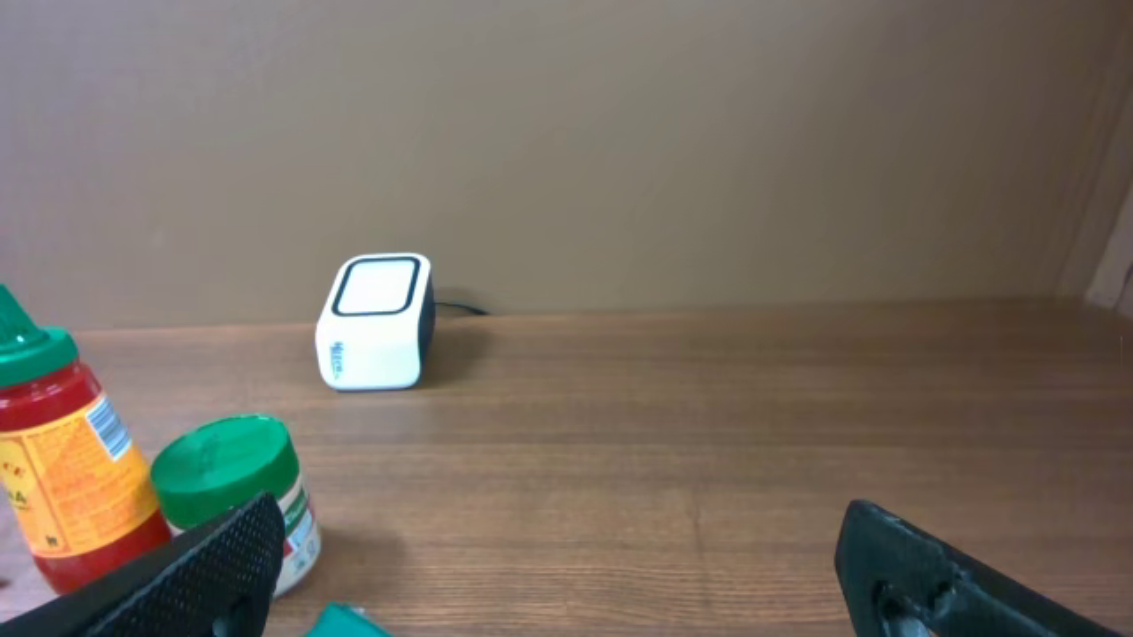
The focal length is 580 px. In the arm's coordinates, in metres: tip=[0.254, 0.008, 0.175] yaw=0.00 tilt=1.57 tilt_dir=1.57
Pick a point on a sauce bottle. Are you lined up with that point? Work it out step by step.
Sauce bottle: at (73, 460)
Going straight down, the gripper lands: below the image
Offset right in the image ≈ -0.235 m
Offset up in the image ≈ 0.144 m
Image right, in the arm's axes = (cos(yaw), sin(yaw)) = (cos(0.00), sin(0.00)) = (1.000, 0.000)
Image up, in the arm's axes = (-sin(yaw), cos(yaw)) = (0.000, 1.000)
Move = offset right * image right + offset up * image up = -0.235 * (1.000, 0.000) + 0.144 * (0.000, 1.000) = (-0.235, 0.144) m
Target = tip + move = (0.254, 0.008) + (-0.235, 0.144) = (0.019, 0.152) m
Length of the move = sqrt((-0.235)^2 + 0.144^2) = 0.276 m
Lined up (within 0.02 m)? 0.276 >= 0.02, so no
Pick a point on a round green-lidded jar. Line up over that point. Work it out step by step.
Round green-lidded jar: at (231, 460)
Going straight down, the gripper lands: below the image
Offset right in the image ≈ -0.172 m
Offset up in the image ≈ 0.160 m
Image right, in the arm's axes = (cos(yaw), sin(yaw)) = (cos(0.00), sin(0.00)) = (1.000, 0.000)
Image up, in the arm's axes = (-sin(yaw), cos(yaw)) = (0.000, 1.000)
Move = offset right * image right + offset up * image up = -0.172 * (1.000, 0.000) + 0.160 * (0.000, 1.000) = (-0.172, 0.160) m
Target = tip + move = (0.254, 0.008) + (-0.172, 0.160) = (0.082, 0.168) m
Length of the move = sqrt((-0.172)^2 + 0.160^2) = 0.235 m
Already lined up (within 0.02 m)? 0.235 >= 0.02, so no
